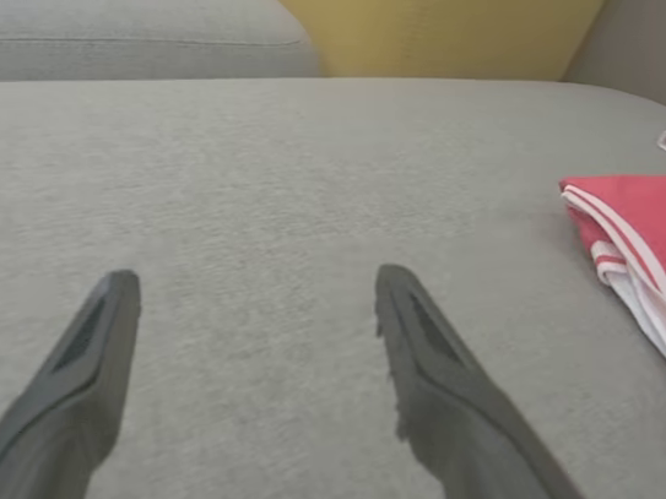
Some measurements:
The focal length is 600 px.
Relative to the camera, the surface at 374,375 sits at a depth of 0.186 m.
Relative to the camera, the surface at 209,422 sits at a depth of 0.156 m.
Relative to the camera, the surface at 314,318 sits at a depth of 0.197 m.
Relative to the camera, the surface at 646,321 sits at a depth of 0.246 m.
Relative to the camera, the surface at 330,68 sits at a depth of 0.678 m.
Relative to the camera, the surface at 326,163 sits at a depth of 0.286 m.
